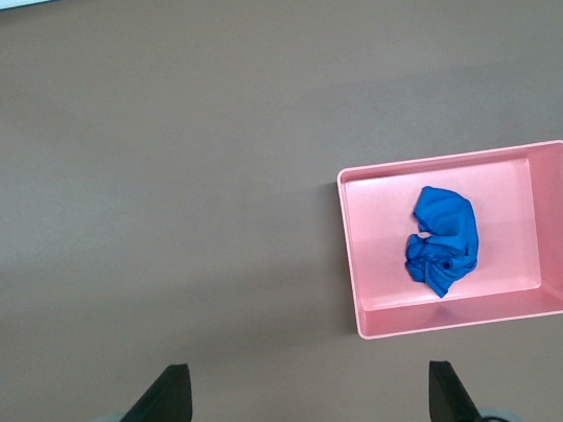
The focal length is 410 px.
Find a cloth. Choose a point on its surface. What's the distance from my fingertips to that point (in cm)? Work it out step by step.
Where the fingertips would meet: at (310, 370), depth ≈ 16.4 cm
Cloth: at (440, 258), depth ≈ 62.4 cm
Forward = object depth − fingertip depth = 62.4 − 16.4 = 46.0 cm
Right of the fingertips ≈ 17.1 cm
Down from the fingertips ≈ -0.5 cm
Total distance = √(forward² + right² + down²) = √(46.0² + 17.1² + (-0.5)²) = 49.1 cm
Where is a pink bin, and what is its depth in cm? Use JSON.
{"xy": [518, 187], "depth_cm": 65.3}
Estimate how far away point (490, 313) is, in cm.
59.5
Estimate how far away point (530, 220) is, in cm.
65.6
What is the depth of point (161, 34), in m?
0.641
